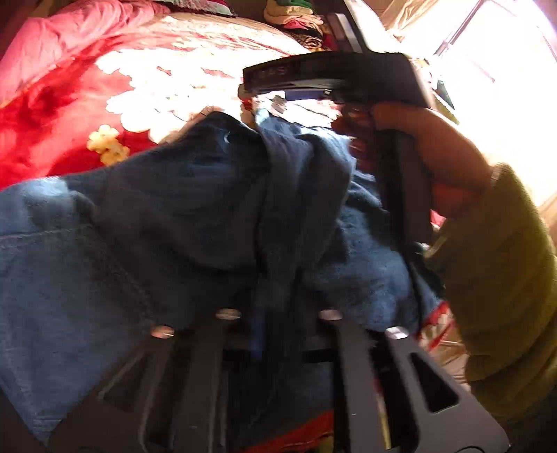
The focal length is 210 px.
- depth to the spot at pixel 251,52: 37 cm
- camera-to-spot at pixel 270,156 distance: 14 cm
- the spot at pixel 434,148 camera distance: 10 cm
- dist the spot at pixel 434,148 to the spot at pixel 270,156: 11 cm
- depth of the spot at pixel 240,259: 12 cm
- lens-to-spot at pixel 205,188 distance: 13 cm
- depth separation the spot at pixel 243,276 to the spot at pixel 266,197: 2 cm
